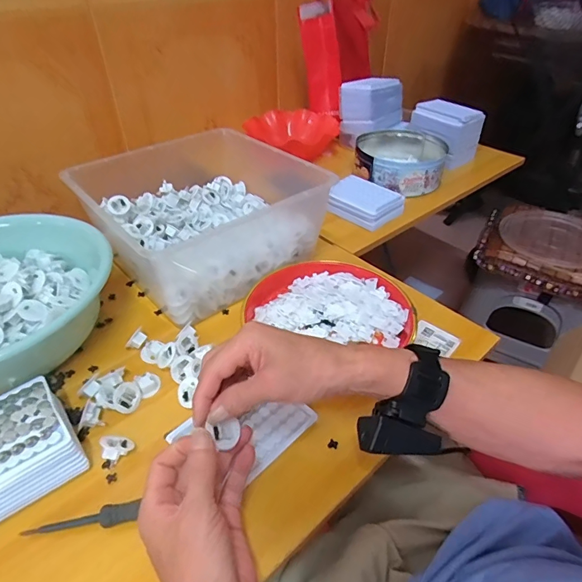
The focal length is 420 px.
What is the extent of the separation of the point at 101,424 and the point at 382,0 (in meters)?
1.286

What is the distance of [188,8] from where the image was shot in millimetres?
787

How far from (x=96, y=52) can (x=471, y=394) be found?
2.668 ft

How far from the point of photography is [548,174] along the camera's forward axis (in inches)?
60.02

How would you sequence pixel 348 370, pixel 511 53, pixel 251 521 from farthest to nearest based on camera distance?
1. pixel 511 53
2. pixel 251 521
3. pixel 348 370

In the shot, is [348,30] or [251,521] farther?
[348,30]

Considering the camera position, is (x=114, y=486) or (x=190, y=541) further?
(x=114, y=486)

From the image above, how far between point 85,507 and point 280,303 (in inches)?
12.04

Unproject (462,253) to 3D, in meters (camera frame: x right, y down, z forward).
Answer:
(0.583, -0.126, 1.430)

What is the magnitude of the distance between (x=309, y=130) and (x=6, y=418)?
846mm

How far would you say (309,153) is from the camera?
86.7 cm

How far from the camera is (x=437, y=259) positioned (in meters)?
1.390

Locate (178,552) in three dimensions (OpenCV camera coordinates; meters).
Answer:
(-0.073, 0.170, 0.274)

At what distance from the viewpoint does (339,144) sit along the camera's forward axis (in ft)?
3.238

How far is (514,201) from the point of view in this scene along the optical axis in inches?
65.53

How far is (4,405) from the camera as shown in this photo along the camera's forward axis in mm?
400

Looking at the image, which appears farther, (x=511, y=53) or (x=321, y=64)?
(x=511, y=53)

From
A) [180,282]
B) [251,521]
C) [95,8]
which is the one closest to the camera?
[251,521]

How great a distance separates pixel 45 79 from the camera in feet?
2.358

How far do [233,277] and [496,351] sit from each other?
75.0 cm

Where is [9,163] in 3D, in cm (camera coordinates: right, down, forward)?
(-50.8, -22.9, 75.9)

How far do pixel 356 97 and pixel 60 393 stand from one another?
2.562 ft

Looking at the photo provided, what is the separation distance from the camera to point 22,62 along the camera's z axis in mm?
684
